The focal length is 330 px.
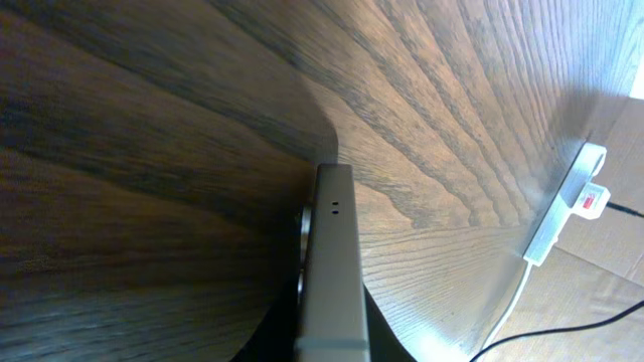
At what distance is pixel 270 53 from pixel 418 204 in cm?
9.7

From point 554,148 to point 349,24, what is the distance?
347 millimetres

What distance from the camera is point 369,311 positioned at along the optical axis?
0.241 ft

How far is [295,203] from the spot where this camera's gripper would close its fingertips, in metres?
0.032

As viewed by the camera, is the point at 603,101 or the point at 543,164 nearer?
the point at 543,164

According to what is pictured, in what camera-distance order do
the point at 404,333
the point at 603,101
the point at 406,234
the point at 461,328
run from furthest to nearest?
the point at 603,101 → the point at 461,328 → the point at 404,333 → the point at 406,234

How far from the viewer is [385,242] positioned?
130 mm

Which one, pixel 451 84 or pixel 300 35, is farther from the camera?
pixel 451 84

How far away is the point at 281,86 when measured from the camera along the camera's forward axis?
2.55 inches

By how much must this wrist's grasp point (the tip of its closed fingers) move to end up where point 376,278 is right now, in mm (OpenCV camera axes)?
(23, 7, 43)

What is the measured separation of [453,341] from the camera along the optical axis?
0.368m

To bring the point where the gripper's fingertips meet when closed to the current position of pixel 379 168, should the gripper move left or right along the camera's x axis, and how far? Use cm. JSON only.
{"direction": "right", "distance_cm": 1.8}

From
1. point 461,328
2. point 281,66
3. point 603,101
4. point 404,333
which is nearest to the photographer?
point 281,66

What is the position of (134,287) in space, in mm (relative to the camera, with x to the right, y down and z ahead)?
(-35, 19, 60)

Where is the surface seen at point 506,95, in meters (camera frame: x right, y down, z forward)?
(0.090, -0.043, 0.160)

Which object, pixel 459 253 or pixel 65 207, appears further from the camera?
pixel 459 253

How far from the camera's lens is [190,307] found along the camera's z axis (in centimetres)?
7.1

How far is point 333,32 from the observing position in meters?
0.069

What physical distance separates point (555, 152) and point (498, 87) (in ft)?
0.826

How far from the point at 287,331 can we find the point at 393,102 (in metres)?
0.066

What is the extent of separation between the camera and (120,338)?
0.062 metres

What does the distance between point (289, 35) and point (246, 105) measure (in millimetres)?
15

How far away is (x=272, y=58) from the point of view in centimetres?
6.1

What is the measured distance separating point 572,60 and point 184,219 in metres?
0.278

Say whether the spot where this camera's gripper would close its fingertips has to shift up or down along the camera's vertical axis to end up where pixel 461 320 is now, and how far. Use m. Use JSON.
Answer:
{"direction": "down", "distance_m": 0.114}

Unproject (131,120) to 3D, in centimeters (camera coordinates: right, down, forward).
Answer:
(-2.9, -0.9, 4.8)

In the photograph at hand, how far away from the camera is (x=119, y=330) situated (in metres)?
0.061
